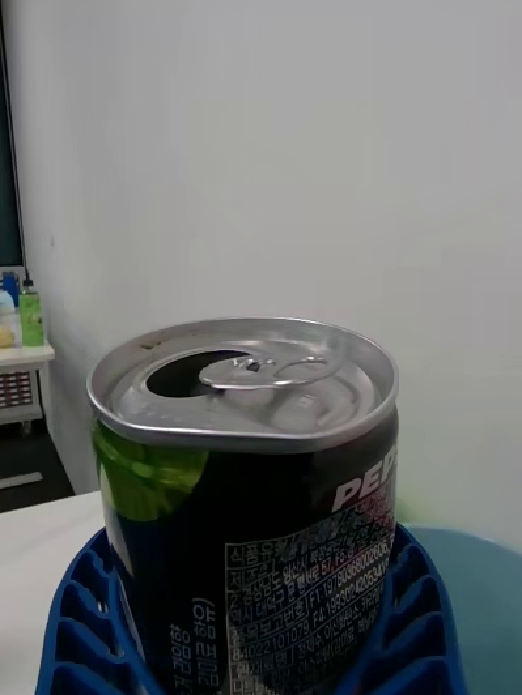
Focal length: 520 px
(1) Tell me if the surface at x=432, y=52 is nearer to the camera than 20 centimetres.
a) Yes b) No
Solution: b) No
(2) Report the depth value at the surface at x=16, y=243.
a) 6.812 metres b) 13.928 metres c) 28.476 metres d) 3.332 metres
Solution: d) 3.332 metres
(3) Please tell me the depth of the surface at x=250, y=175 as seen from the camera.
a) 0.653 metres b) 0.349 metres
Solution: a) 0.653 metres
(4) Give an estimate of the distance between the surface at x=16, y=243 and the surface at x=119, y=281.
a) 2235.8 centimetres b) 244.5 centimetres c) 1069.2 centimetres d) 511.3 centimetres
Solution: b) 244.5 centimetres
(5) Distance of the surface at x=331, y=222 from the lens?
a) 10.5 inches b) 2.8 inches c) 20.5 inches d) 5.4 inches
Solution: c) 20.5 inches
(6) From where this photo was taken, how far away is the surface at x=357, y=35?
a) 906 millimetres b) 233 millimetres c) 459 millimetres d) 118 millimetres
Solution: c) 459 millimetres
